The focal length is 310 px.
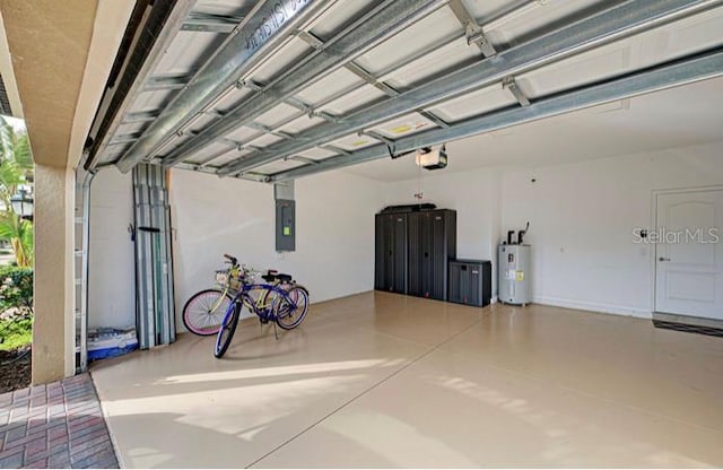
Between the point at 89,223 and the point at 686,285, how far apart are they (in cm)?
841

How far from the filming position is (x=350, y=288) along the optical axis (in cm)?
701

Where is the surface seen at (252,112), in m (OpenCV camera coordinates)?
(-0.85, -0.96, 2.43)

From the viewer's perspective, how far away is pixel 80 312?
3.20 metres

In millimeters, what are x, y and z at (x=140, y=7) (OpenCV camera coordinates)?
(-914, -942, 1290)

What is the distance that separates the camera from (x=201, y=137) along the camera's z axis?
3156mm

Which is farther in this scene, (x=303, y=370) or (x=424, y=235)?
(x=424, y=235)

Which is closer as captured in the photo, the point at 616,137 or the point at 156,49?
the point at 156,49

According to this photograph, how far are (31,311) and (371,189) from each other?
19.8 feet

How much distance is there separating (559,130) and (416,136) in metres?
2.02

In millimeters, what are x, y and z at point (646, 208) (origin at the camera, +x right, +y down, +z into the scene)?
(4691, -437, 5125)

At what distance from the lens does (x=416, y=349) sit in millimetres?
3771

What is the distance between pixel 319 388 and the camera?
2.83 meters

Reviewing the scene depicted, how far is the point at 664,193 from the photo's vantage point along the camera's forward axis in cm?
499

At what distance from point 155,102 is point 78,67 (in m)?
1.15

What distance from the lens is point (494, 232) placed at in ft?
20.6

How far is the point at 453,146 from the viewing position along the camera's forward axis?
15.1 feet

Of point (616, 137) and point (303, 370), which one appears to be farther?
point (616, 137)

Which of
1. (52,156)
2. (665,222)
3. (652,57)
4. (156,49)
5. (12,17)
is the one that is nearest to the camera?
(12,17)

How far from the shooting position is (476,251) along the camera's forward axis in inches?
253

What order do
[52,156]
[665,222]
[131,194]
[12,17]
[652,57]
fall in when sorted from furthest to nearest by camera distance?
[665,222] → [131,194] → [52,156] → [652,57] → [12,17]

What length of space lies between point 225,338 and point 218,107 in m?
2.58

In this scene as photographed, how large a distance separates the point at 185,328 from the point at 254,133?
9.81ft
